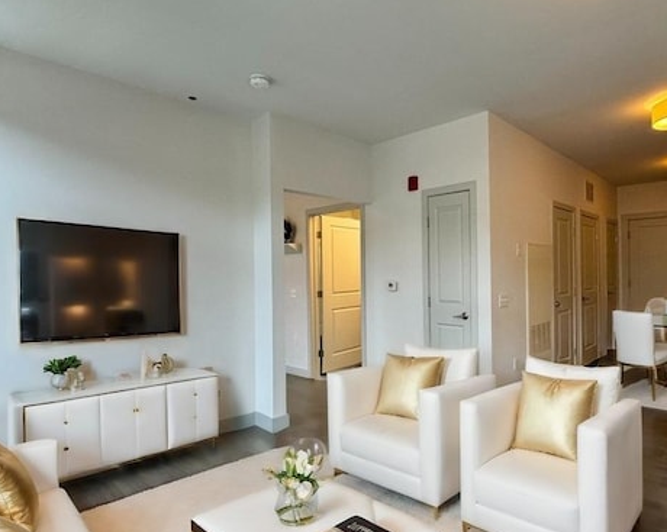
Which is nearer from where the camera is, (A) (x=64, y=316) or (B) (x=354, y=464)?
(B) (x=354, y=464)

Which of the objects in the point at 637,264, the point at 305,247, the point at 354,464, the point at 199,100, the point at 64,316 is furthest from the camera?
the point at 637,264

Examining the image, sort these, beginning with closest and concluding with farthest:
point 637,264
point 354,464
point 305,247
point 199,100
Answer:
point 354,464 < point 199,100 < point 305,247 < point 637,264

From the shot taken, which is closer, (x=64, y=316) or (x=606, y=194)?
(x=64, y=316)

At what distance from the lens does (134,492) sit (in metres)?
2.97

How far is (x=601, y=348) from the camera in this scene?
268 inches

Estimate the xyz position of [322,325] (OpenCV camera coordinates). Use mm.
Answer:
(-131, 818, 6298)

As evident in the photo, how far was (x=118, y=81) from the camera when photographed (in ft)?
12.1

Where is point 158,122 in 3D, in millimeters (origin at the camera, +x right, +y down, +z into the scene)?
(-1404, -1158, 3918)

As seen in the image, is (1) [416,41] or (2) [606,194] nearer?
(1) [416,41]

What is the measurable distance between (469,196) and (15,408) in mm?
3851

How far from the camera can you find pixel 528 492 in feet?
6.43

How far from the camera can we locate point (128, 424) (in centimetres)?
325

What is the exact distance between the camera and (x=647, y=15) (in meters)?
2.64

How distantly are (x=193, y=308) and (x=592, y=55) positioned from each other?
3.60 metres

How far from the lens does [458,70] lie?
11.1 ft

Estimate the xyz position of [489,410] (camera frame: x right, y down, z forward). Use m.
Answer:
(0.79, 0.73, 2.26)

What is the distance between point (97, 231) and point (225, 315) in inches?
48.9

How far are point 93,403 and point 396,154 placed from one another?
3640mm

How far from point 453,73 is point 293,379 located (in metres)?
4.33

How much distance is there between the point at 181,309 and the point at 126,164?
122 centimetres

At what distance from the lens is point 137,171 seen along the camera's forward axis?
3.80 m

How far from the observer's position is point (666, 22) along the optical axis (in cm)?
271
